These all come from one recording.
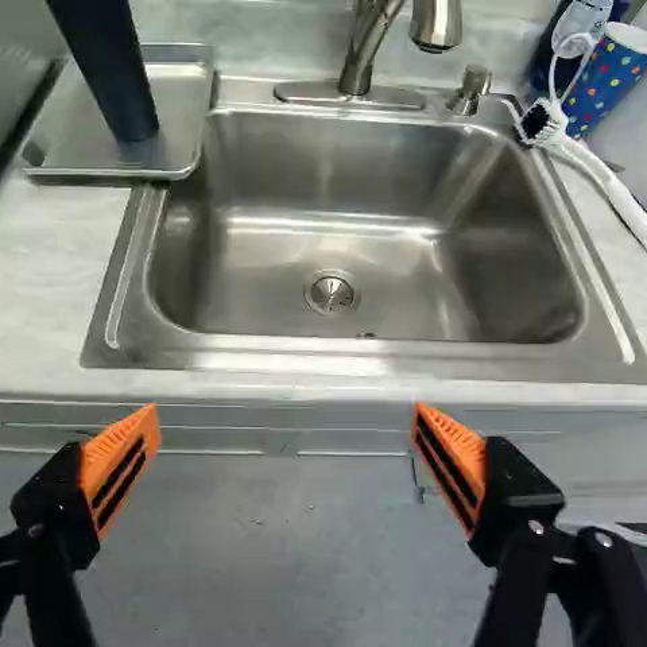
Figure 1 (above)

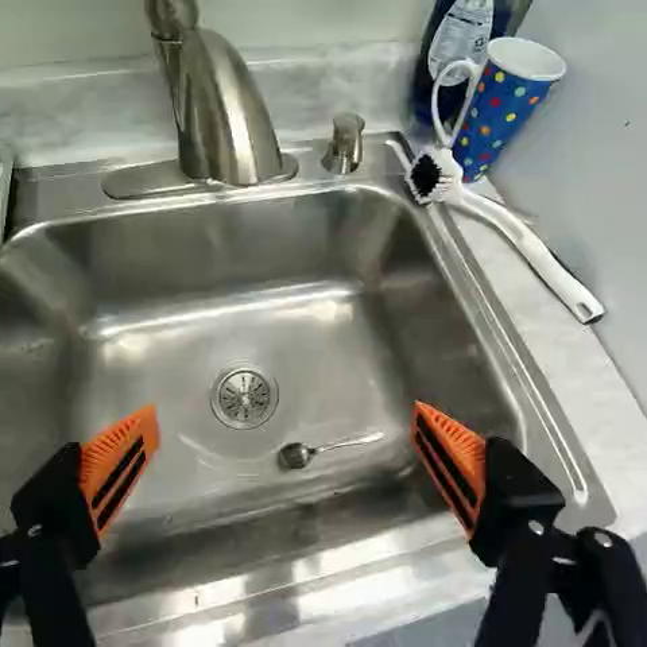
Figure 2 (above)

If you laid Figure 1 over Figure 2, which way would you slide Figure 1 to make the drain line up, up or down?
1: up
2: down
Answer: 2
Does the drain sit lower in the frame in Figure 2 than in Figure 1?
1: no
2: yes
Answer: 2
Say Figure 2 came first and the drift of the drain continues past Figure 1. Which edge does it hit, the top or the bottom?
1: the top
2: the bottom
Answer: 1
